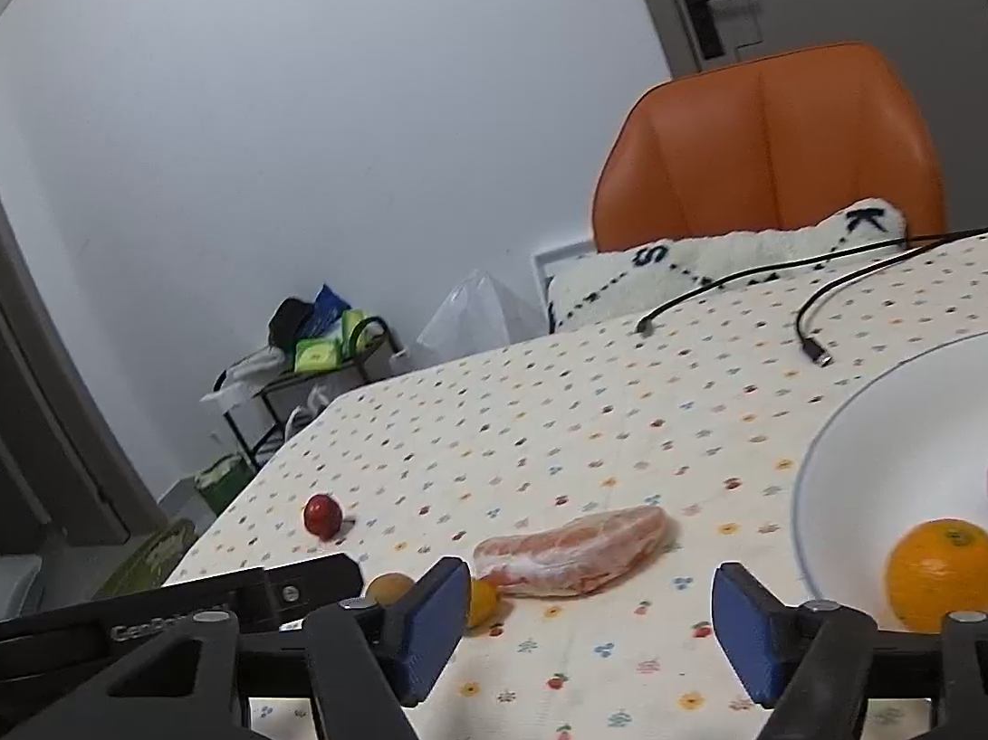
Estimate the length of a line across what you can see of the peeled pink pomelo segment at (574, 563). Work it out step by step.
True size: about 3.0 cm
Edges: (566, 524), (582, 594)
Apparent size = sqrt((582 - 566)^2 + (594 - 524)^2) = 72 px
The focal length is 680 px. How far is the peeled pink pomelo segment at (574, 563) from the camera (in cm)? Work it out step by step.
Depth = focal length * true size / apparent size = 680 * 3.0 / 72 = 28.3 cm
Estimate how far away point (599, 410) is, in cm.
41.0
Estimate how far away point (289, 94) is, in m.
1.640
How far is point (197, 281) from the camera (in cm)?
199.9
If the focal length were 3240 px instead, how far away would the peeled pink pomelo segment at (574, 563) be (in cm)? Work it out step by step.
Depth = focal length * true size / apparent size = 3240 * 3.0 / 72 = 135.0 cm
